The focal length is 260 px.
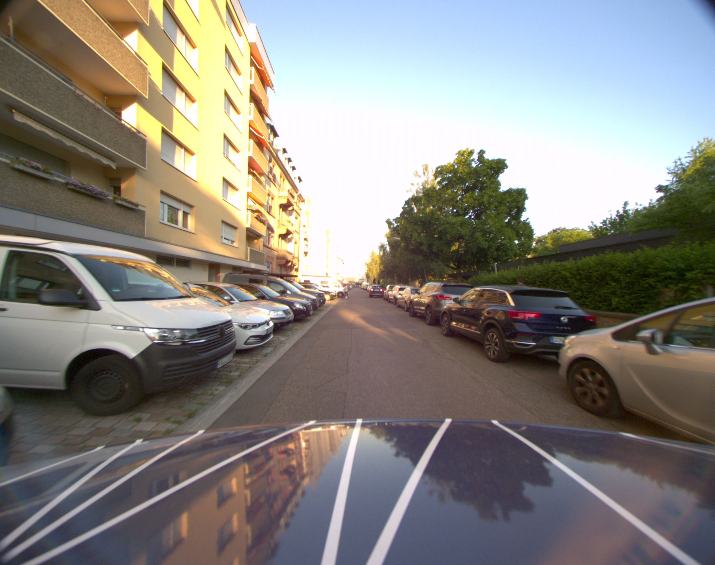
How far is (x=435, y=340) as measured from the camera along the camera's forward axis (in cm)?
778

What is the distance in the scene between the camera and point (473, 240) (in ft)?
61.7

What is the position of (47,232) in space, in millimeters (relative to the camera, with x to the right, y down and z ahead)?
(-7924, -1267, 6858)

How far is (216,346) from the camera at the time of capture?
3.91 m

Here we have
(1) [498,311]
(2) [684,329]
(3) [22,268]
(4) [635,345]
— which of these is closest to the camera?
(2) [684,329]

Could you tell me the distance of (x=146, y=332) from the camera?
306cm

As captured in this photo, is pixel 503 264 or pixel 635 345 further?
pixel 503 264

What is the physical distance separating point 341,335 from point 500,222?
1468 cm

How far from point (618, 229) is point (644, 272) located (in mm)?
53552

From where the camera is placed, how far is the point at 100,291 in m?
3.15

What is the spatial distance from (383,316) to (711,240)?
39.4 feet

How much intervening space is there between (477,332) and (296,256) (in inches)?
1264

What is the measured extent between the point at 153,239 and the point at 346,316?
911 cm

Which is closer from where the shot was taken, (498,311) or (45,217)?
(498,311)

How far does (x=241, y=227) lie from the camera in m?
19.6

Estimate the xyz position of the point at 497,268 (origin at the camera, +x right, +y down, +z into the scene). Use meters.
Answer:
(10.74, -1.08, 20.04)

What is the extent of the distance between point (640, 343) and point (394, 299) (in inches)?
711

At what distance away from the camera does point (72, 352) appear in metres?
2.87

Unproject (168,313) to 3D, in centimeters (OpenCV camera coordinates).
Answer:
(-260, 43, 365)

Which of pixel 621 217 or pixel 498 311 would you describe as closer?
pixel 498 311

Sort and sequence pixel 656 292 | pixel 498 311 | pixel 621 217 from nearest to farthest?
pixel 498 311
pixel 656 292
pixel 621 217

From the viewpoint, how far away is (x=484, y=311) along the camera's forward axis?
5.69 metres

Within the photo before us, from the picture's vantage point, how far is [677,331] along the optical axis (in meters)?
2.34
